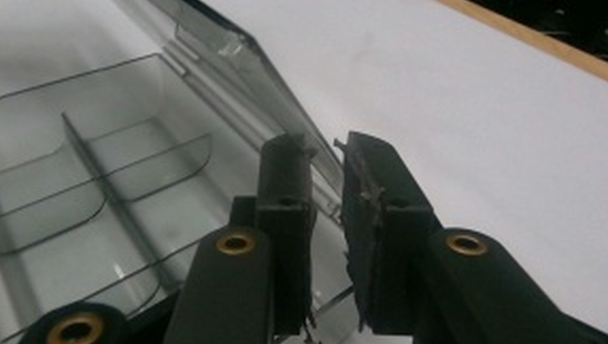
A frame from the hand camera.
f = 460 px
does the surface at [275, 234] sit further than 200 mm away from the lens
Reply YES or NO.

NO.

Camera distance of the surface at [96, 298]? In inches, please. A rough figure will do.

Close to 8 in.

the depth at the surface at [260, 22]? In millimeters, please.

Maybe 406 mm.

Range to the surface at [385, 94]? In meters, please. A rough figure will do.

Approximately 0.34 m.

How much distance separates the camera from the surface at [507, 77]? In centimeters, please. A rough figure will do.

Roughly 37 cm.

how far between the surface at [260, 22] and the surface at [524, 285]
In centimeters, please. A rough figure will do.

Estimated: 38 cm.

